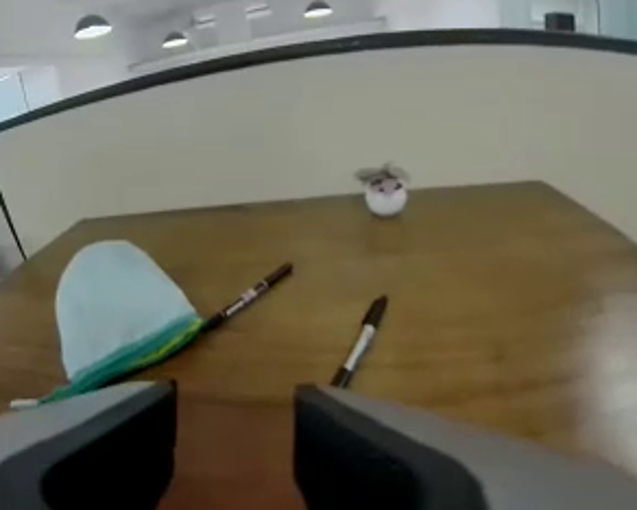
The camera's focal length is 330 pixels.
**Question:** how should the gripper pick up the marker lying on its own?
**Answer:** pinch it across the middle of its barrel

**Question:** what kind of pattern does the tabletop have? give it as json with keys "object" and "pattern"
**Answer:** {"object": "tabletop", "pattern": "wood grain"}

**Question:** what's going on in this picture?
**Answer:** a gripper is facing a wooden table with two dark markers, a pale blue rounded item with a green edge, and a small white ball-like figure near the back.

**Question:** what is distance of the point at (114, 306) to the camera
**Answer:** 294 millimeters

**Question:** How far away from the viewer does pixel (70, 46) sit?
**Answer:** 3396 millimeters

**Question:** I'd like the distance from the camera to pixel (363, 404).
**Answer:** 97 millimeters

